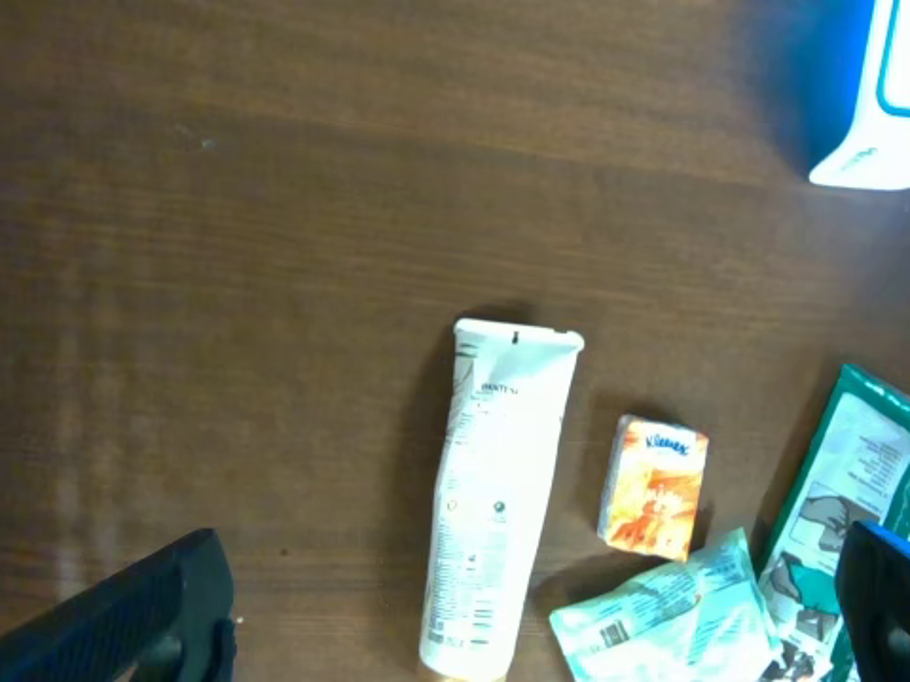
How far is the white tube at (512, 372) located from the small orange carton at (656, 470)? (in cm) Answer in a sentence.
It comes to 10.2 centimeters.
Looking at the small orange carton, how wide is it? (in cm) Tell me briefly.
About 5.4 centimeters.
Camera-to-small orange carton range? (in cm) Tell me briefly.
Somewhere near 35.6 centimeters.
